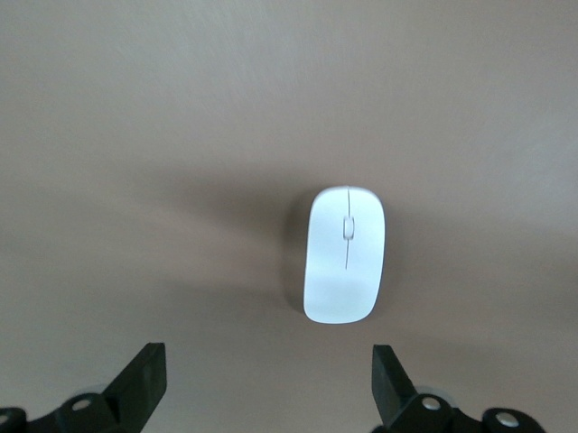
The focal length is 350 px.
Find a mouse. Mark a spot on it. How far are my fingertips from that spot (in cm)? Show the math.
Where the fingertips would meet: pixel (269, 352), depth: about 16.4 cm
Mouse: pixel (344, 254), depth: about 26.1 cm
Forward = object depth - fingertip depth = 26.1 - 16.4 = 9.7 cm
Right of the fingertips: about 4.9 cm
Down from the fingertips: about -3.7 cm
Distance = sqrt(forward^2 + right^2 + down^2) = sqrt(9.7^2 + 4.9^2 + (-3.7)^2) = 11.5 cm
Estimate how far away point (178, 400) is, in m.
0.31
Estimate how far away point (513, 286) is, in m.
0.30
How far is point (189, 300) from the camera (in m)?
0.28
